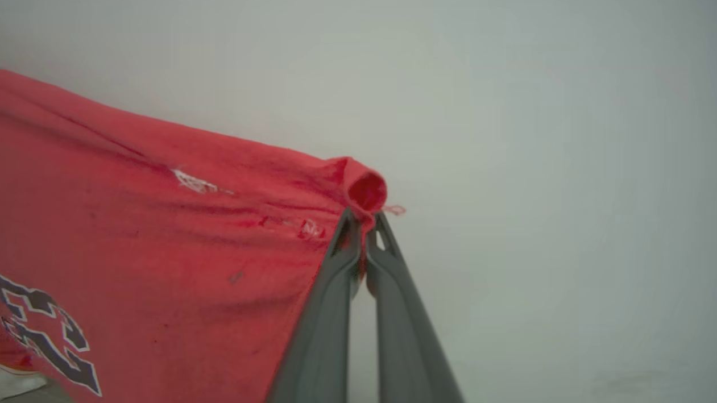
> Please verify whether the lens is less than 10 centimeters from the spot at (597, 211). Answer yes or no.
No
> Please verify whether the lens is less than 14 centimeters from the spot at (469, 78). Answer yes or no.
No
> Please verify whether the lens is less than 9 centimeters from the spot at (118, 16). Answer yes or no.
No
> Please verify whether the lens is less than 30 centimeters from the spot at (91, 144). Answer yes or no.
Yes
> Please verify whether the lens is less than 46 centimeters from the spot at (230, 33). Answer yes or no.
Yes
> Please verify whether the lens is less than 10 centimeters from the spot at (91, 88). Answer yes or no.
No
